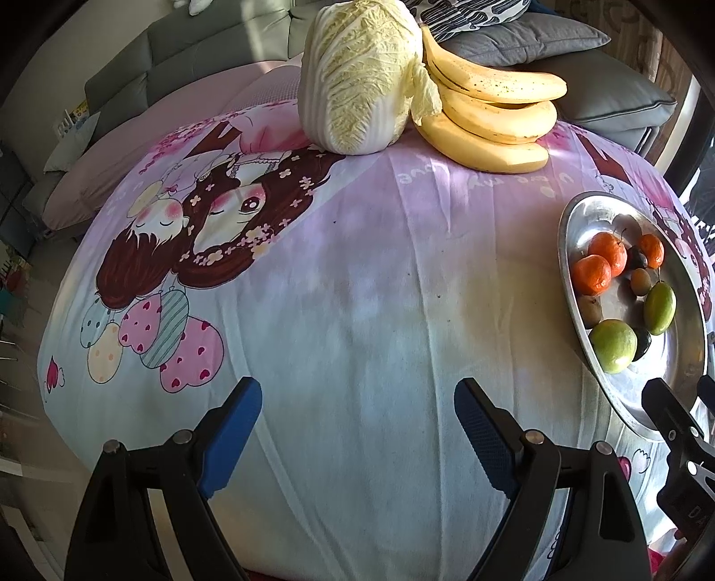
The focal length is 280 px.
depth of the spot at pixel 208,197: 25.6 centimetres
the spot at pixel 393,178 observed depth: 23.1 centimetres
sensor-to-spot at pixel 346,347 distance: 17.4 centimetres
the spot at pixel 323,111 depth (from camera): 19.6 centimetres
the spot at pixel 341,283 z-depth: 19.4 centimetres
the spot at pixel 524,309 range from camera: 17.0 centimetres
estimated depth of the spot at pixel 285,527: 12.5 centimetres
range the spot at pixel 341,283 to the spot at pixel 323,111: 15.7 centimetres
